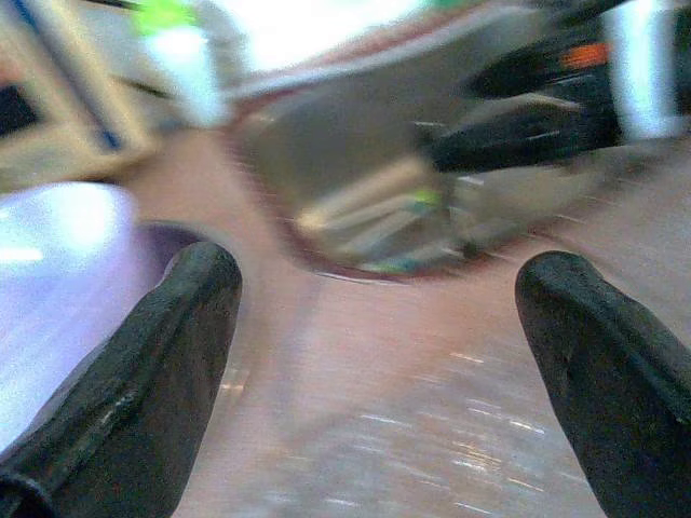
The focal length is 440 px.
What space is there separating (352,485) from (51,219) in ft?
0.594

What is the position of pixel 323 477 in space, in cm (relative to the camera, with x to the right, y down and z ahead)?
(-0.9, 7.2, 14.3)

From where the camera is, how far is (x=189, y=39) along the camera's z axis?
35.7 cm

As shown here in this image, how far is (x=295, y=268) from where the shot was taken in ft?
0.737

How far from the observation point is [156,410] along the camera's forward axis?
6.2 cm

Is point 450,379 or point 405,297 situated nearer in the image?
point 450,379

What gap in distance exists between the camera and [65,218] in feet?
0.660

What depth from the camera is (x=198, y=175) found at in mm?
331

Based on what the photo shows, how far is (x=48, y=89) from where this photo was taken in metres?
0.283

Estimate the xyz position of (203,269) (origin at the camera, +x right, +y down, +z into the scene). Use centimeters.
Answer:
(-3.0, 0.2, 8.8)

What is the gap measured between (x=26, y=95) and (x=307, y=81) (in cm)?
23.8

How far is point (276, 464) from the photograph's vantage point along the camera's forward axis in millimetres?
150

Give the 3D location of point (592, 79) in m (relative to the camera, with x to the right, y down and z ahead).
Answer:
(0.109, -0.081, 0.194)

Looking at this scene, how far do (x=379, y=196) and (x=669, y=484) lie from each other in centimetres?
44.5

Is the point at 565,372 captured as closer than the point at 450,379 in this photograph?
Yes

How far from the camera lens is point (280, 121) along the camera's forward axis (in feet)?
1.397

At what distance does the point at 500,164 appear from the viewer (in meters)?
0.194

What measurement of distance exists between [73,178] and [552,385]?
34.4 centimetres

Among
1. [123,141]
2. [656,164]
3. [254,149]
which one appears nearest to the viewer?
[656,164]

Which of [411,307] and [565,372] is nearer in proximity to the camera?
[565,372]

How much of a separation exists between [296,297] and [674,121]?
0.185 m

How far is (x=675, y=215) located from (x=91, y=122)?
355 millimetres

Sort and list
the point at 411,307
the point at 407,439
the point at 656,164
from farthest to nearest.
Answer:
the point at 656,164
the point at 411,307
the point at 407,439
